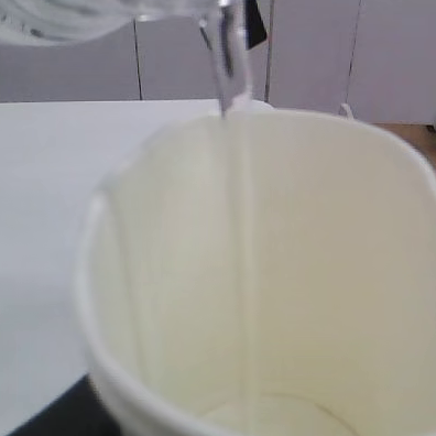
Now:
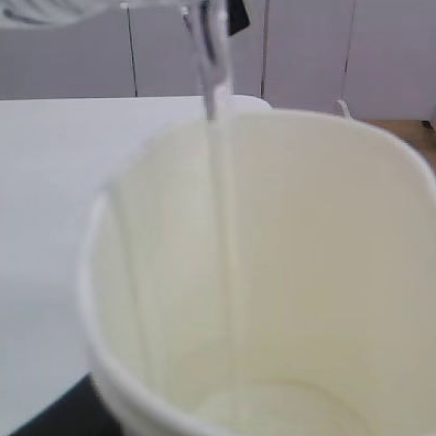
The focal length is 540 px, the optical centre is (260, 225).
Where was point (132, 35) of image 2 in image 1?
[137, 39]
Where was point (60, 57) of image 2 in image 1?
[65, 60]
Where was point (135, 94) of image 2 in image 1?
[141, 97]
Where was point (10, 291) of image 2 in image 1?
[15, 293]
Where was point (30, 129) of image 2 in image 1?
[36, 132]
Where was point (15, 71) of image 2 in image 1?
[21, 73]
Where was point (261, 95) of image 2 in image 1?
[265, 97]
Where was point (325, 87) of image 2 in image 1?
[329, 91]
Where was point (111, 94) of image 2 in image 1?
[116, 97]
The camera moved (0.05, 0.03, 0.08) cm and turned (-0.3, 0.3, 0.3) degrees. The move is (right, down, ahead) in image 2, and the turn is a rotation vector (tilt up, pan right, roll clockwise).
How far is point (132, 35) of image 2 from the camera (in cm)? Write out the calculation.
Match in image 1: (137, 39)
Lens distortion: small
Without the rotation = (137, 39) rotated by (0.3, -0.3, -0.3) degrees = (133, 36)
Parallax in x = 133 − 132 = 1 px, too small to triangulate
Estimated depth ≈ 153.5 cm
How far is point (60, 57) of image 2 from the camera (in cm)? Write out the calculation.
Match in image 1: (65, 60)
Lens distortion: small
Without the rotation = (65, 60) rotated by (0.3, -0.3, -0.3) degrees = (61, 58)
Parallax in x = 61 − 60 = 1 px, too small to triangulate
Estimated depth ≈ 150.7 cm
